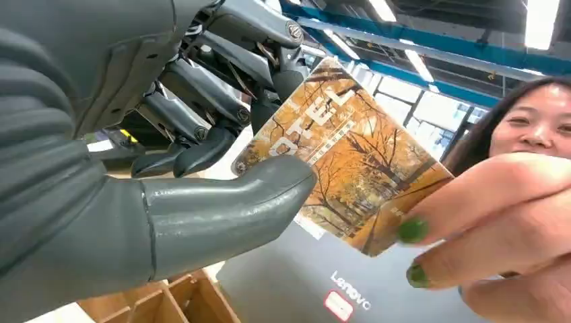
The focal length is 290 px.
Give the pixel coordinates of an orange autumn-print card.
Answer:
[343,148]

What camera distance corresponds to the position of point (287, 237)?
39.8 cm

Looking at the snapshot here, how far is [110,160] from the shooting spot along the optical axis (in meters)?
0.561

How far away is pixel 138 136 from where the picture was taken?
2.287 feet
